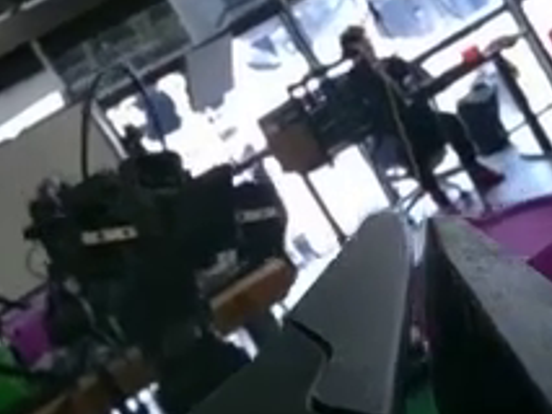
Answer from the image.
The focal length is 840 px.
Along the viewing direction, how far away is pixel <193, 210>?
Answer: ~0.65 metres.
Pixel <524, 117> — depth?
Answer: ~4.66 metres.
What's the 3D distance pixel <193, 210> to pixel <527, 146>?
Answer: ~4.29 metres.
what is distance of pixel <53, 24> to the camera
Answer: ~4.55 metres.
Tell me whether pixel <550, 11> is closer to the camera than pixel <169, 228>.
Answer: No.
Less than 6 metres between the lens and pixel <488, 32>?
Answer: Yes.
